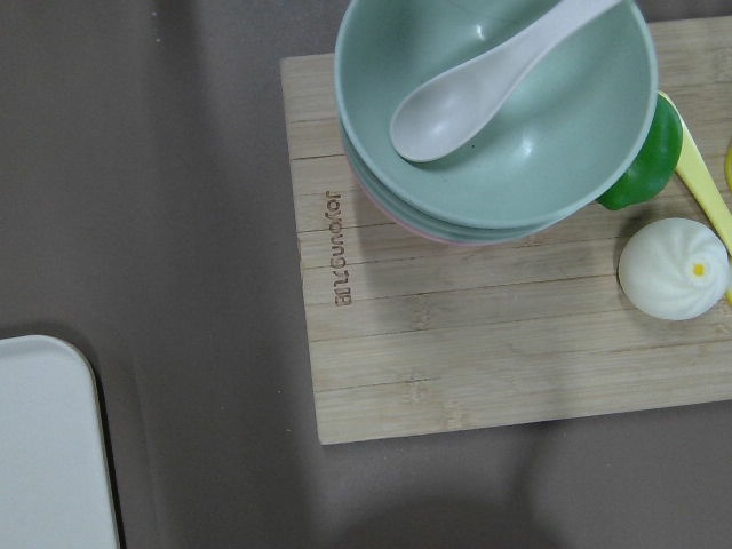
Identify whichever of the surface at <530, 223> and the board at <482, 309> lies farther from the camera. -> board at <482, 309>
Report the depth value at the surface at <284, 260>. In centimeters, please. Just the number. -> 33.7
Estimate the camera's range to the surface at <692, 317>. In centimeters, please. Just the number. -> 32.5
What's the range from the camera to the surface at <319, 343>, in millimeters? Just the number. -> 321
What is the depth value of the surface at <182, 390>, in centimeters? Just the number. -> 33.5
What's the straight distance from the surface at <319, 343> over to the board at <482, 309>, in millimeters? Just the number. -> 101
